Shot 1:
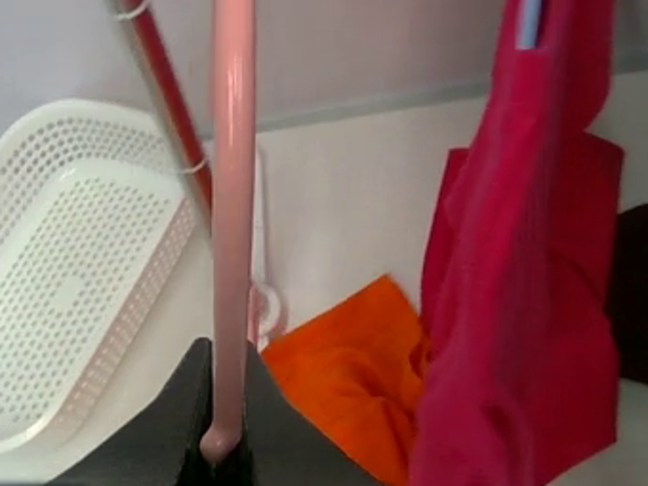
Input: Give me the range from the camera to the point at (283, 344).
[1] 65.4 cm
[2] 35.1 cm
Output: 1
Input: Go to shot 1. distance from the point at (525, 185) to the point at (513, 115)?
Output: 2.4 cm.
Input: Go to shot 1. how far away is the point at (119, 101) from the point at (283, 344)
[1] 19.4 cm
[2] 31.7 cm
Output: 2
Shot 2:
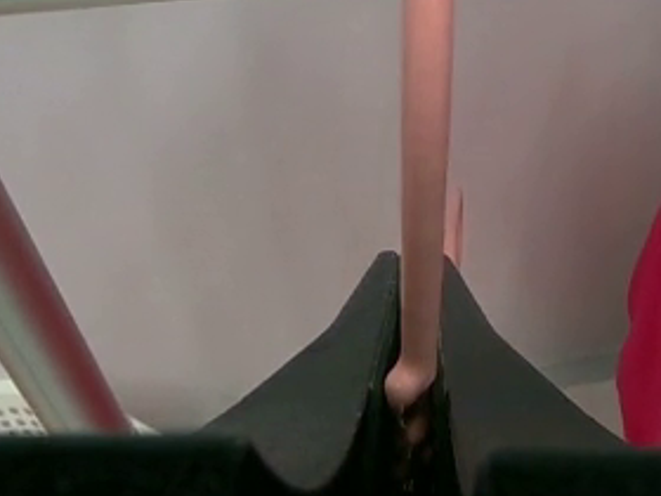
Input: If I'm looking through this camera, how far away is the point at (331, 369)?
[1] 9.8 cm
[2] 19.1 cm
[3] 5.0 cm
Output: 1
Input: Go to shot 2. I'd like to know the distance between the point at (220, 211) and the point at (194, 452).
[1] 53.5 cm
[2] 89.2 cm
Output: 1
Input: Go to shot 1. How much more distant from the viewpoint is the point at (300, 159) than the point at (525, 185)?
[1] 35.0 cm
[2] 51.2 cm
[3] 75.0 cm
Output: 2
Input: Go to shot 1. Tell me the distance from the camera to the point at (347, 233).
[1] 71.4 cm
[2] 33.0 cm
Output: 1
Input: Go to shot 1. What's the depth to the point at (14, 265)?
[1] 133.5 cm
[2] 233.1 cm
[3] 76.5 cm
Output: 3
